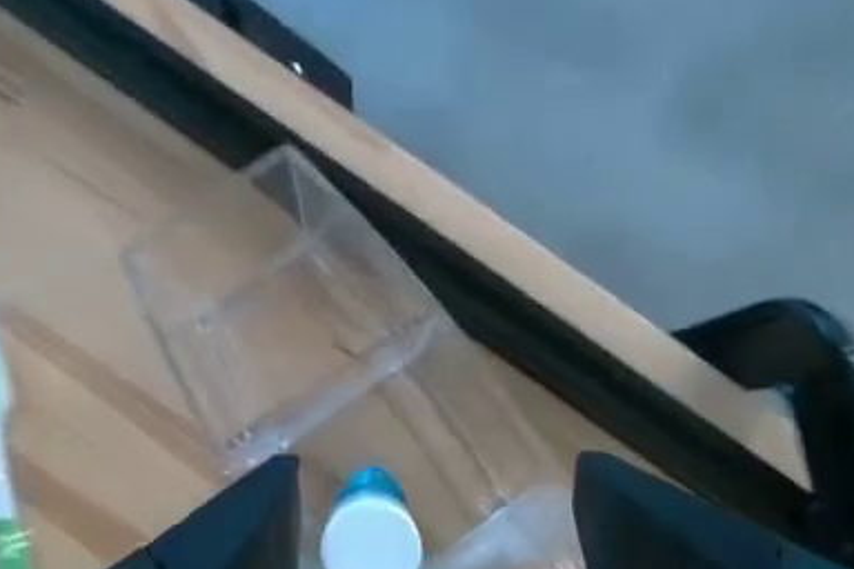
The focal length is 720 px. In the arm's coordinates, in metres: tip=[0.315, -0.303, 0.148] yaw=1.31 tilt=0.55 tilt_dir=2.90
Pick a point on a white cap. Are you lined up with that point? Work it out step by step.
White cap: at (372, 543)
Going straight down, the gripper lands at: (414, 487)
Offset right in the image ≈ -0.013 m
Offset up in the image ≈ -0.013 m
Image right, in the arm's axes = (cos(yaw), sin(yaw)) = (cos(1.31), sin(1.31)) = (0.258, 0.966)
Image up, in the arm's axes = (-sin(yaw), cos(yaw)) = (-0.966, 0.258)
Move = offset right × image right + offset up × image up = -0.013 × (0.258, 0.966) + (-0.013) × (-0.966, 0.258) = (0.009, -0.016) m
New position = tip + move = (0.315, -0.303) + (0.009, -0.016) = (0.324, -0.319) m
Length of the move = √(0.009² + (-0.016)²) = 0.018 m
Lined up (within 0.02 m)? 0.018 < 0.02, so yes
